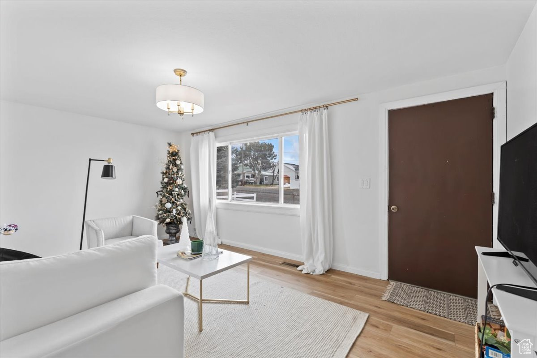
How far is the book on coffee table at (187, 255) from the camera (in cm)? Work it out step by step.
Edges: (176, 254), (201, 256)
Physical span ≈ 25.2 cm
Apparent span = √((201 - 176)² + (256 - 254)²) = 25 px
Focal length ≈ 240 px
Distance from the camera = focal length · physical span / apparent span = 240 · 25.2 / 25 = 241.9 cm
